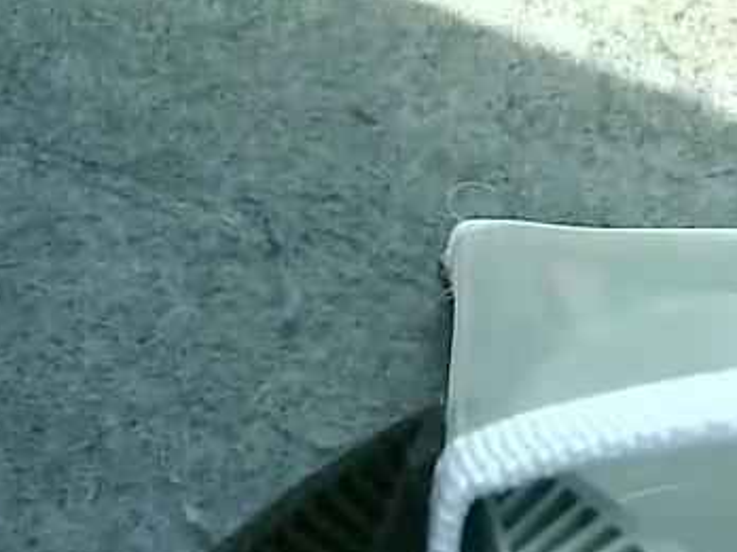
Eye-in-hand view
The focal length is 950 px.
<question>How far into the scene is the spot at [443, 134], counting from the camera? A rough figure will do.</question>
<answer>31 cm</answer>
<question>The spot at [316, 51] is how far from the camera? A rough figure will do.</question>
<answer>31 cm</answer>
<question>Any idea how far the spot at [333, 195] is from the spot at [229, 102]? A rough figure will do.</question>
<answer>4 cm</answer>
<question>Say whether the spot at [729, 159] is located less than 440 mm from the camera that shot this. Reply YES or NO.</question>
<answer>YES</answer>
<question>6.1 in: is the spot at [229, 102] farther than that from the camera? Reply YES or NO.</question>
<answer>YES</answer>
